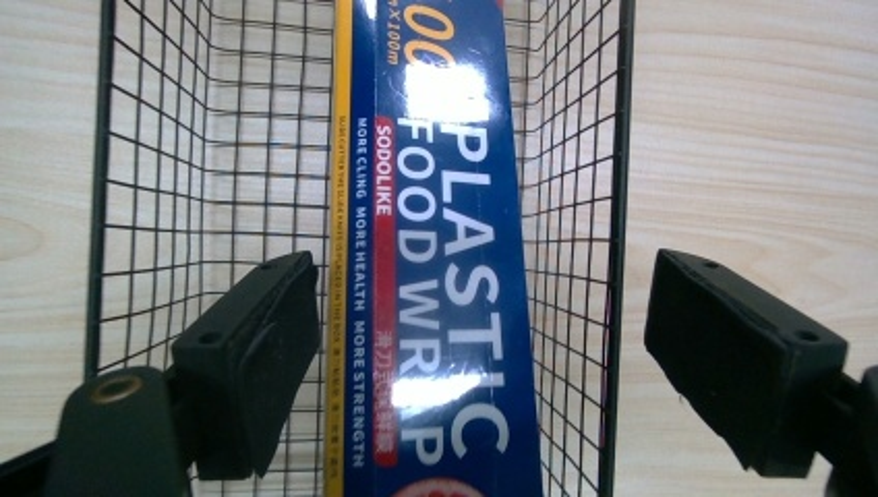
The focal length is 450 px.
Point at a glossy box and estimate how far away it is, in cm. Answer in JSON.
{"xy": [433, 431], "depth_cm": 9.8}
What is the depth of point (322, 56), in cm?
19.8
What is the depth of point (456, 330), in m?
0.105
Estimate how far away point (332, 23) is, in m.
0.198
